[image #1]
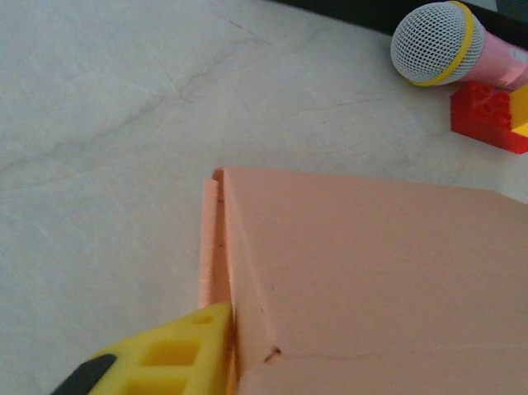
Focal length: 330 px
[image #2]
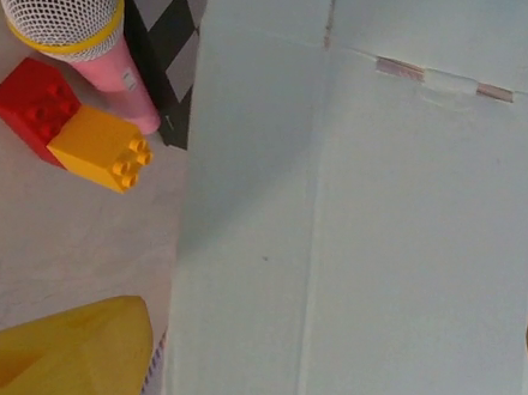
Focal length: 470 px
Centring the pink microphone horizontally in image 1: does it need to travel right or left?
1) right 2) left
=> 2)
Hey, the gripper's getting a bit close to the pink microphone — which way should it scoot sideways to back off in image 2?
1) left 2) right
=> 2)
